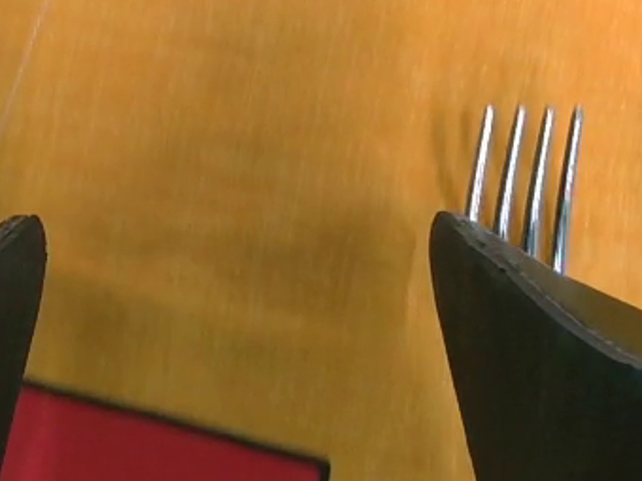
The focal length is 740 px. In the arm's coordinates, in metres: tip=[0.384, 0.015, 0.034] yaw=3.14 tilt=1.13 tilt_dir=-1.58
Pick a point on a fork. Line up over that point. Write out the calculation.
Fork: at (531, 229)
Where the gripper would land: (233, 243)
Offset right in the image ≈ 0.064 m
Offset up in the image ≈ 0.002 m
Image right, in the arm's axes = (cos(yaw), sin(yaw)) = (cos(3.14), sin(3.14)) = (-1.000, 0.002)
Image up, in the arm's axes = (-sin(yaw), cos(yaw)) = (-0.002, -1.000)
Move = offset right × image right + offset up × image up = 0.064 × (-1.000, 0.002) + 0.002 × (-0.002, -1.000) = (-0.064, -0.002) m
Goal = tip + move = (0.384, 0.015) + (-0.064, -0.002) = (0.320, 0.013) m
Length of the move = √((-0.064)² + (-0.002)²) = 0.064 m
Lined up before the move (within 0.02 m)? 0.064 ≥ 0.02, so no
